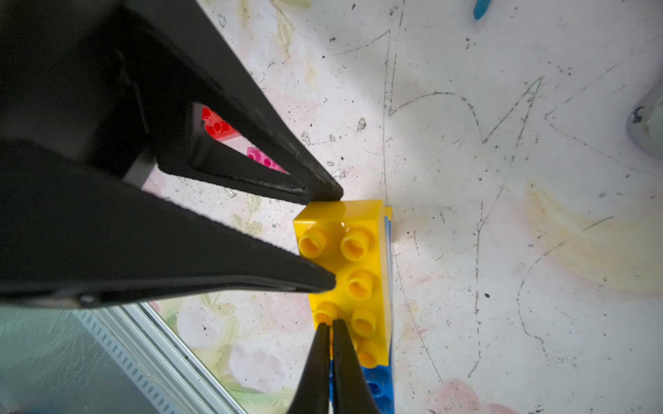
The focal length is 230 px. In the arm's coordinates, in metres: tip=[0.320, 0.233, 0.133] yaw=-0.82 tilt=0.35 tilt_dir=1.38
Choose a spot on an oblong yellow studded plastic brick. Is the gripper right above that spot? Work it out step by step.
Oblong yellow studded plastic brick: pixel (360, 254)
Going straight down, the gripper lands at: (329, 334)
Gap right in the picture ≈ 0.012 m
Gap up in the picture ≈ 0.037 m
Picture right, in the arm's axes = (cos(yaw), sin(yaw)) = (cos(-0.82), sin(-0.82)) = (0.682, -0.731)
Picture up, in the arm's axes = (-sin(yaw), cos(yaw)) = (0.731, 0.682)
Move = gap right · picture right + gap up · picture up = 0.012 · (0.682, -0.731) + 0.037 · (0.731, 0.682) = (0.035, 0.016) m
New position = tip + move = (0.320, 0.233) + (0.035, 0.016) = (0.355, 0.249) m
Length of the move = √(0.035² + 0.016²) = 0.038 m
Lined up (within 0.02 m)? 0.038 ≥ 0.02, so no
